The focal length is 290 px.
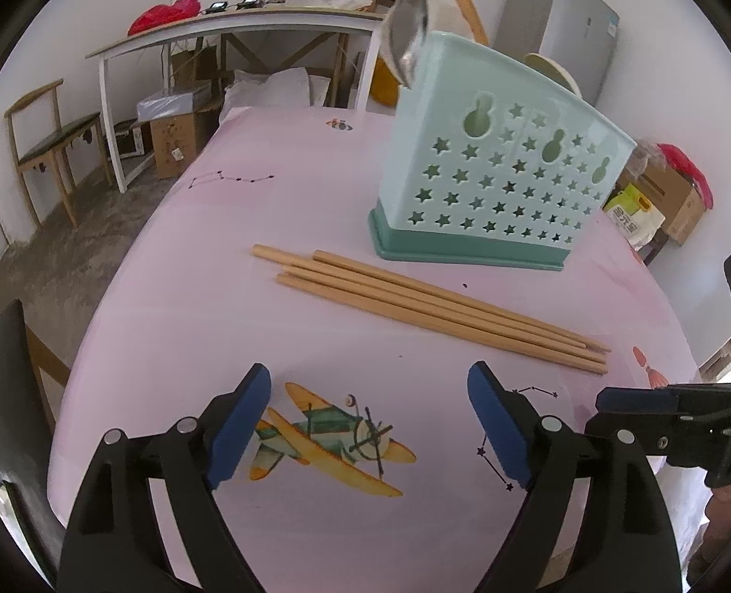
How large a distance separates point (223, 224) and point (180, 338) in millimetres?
93

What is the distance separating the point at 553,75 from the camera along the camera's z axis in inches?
4.07

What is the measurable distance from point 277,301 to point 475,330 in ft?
0.37

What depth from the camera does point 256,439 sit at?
0.10 m

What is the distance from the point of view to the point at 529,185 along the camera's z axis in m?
0.15

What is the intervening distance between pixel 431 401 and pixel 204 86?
1452 mm

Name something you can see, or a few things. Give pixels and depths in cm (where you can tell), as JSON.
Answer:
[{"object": "metal spoon", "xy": [409, 34]}, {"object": "pink tablecloth", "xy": [226, 255], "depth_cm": 16.4}, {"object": "wooden chair", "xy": [47, 147]}, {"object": "white desk", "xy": [236, 24]}, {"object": "mint-green utensil holder", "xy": [501, 176], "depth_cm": 14.7}, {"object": "wooden utensil", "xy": [470, 15]}]

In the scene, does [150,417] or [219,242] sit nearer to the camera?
[150,417]

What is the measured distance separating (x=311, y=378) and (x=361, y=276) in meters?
0.07

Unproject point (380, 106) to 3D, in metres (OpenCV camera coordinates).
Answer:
(0.080, -1.094, 1.406)

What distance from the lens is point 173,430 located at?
63 mm

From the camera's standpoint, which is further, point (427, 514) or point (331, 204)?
point (331, 204)

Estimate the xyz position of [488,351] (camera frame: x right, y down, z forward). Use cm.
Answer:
(7.0, 3.2, 15.3)

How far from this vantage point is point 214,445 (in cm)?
6.2

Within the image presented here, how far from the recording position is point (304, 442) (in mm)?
106

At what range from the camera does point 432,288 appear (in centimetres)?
17.3

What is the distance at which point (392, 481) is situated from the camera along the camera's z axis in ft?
0.33

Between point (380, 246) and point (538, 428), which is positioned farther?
point (380, 246)
